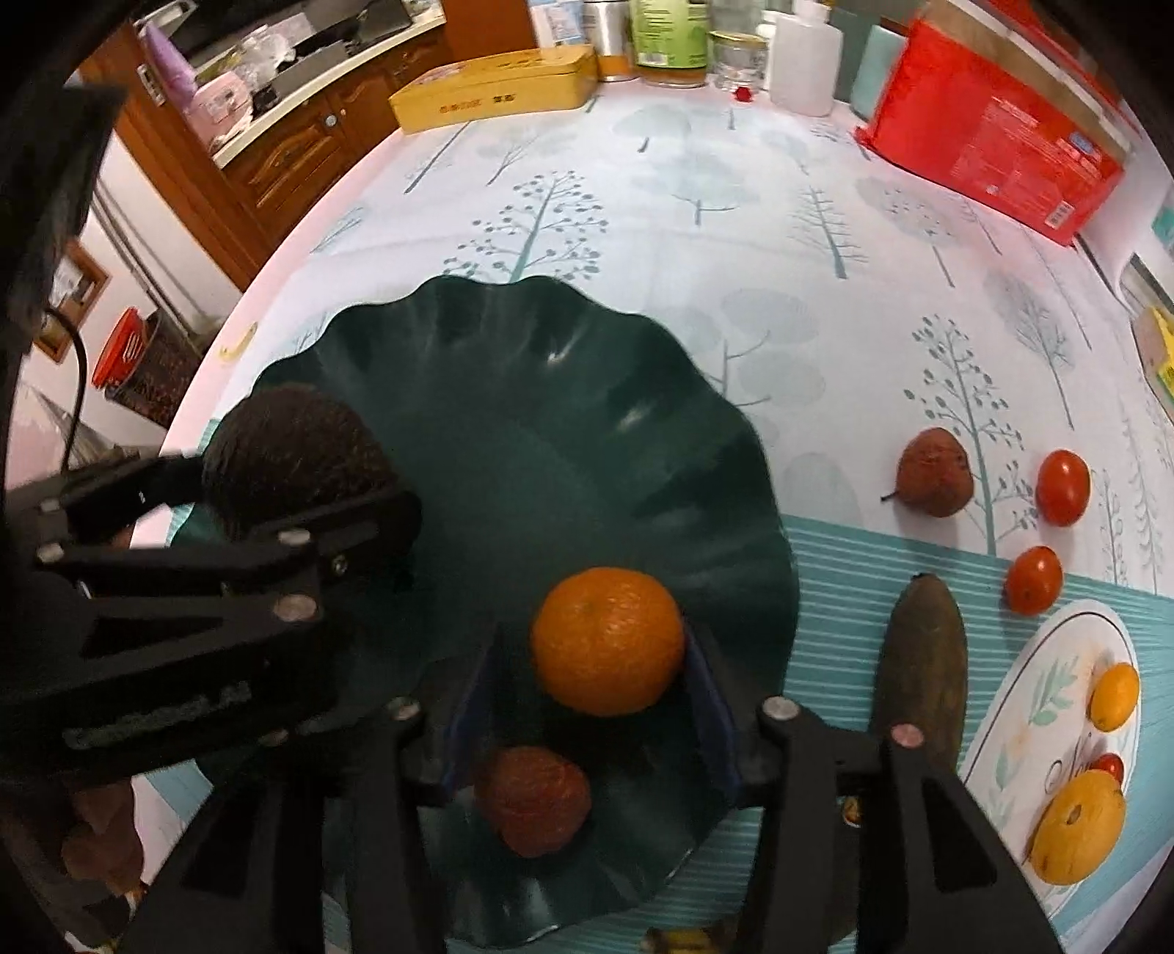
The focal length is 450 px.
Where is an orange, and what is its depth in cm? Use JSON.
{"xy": [606, 639], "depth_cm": 9.8}
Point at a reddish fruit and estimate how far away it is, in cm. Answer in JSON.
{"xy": [533, 800], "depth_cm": 9.1}
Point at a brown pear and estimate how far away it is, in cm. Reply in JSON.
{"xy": [932, 474], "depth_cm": 11.7}
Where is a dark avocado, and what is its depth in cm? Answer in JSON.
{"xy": [294, 456], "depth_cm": 10.5}
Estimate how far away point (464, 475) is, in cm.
15.0
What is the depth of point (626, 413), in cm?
14.2
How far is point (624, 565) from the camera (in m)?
0.133
